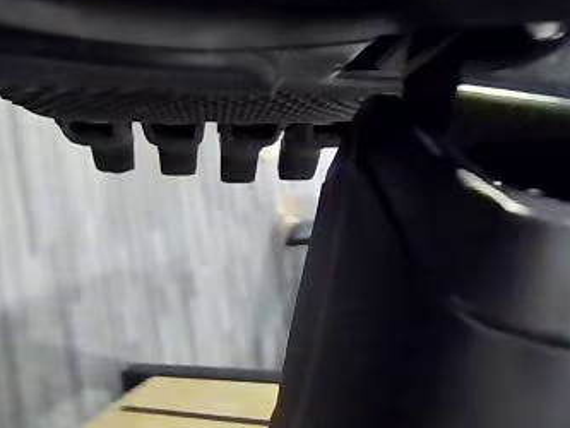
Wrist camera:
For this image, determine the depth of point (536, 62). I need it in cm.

5.7 cm

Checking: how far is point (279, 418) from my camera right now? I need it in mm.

76 mm

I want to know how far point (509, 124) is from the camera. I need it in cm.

5.7 cm

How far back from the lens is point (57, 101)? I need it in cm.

7.7 cm

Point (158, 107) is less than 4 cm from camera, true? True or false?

False

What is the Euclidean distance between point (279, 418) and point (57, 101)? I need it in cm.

5.9 cm

